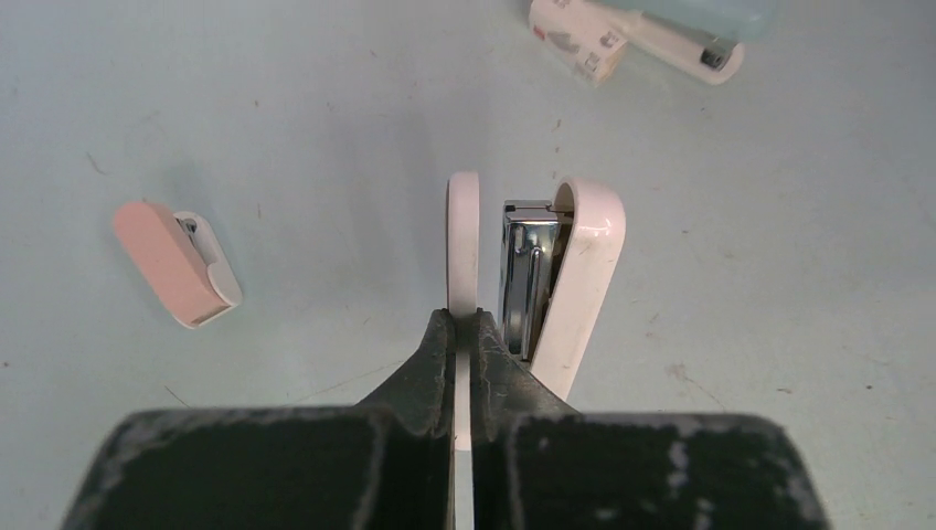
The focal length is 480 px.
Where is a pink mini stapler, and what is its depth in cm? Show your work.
Location: (177, 264)
Endpoints: (144, 202), (218, 315)
Size in the image = √((218 − 144)² + (315 − 202)²) = 135 px
Actual size ≈ 6.4 cm
Distance from the camera = focal length × actual size ÷ size in the image = 480 × 6.4 ÷ 135 = 22.8 cm
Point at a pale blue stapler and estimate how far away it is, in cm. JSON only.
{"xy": [684, 22], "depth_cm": 24.5}
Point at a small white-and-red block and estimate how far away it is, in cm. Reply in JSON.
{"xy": [572, 36], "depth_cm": 25.7}
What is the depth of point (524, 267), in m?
0.137
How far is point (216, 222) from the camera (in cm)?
27.2
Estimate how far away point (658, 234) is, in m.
0.263
